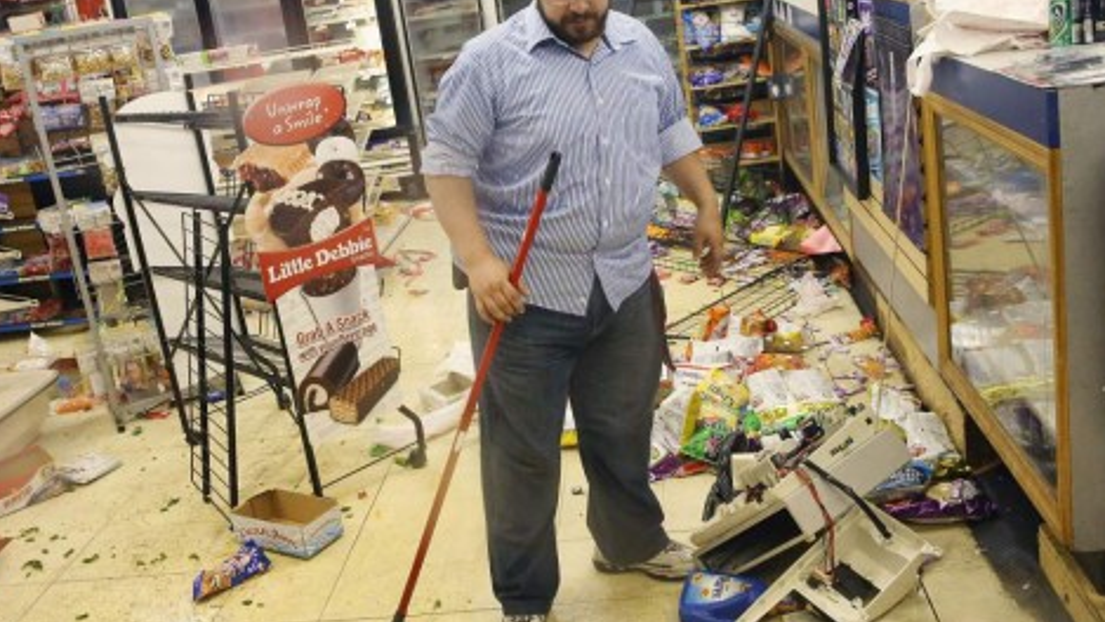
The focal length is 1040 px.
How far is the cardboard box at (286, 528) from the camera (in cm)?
352.7
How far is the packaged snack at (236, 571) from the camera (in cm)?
332.4
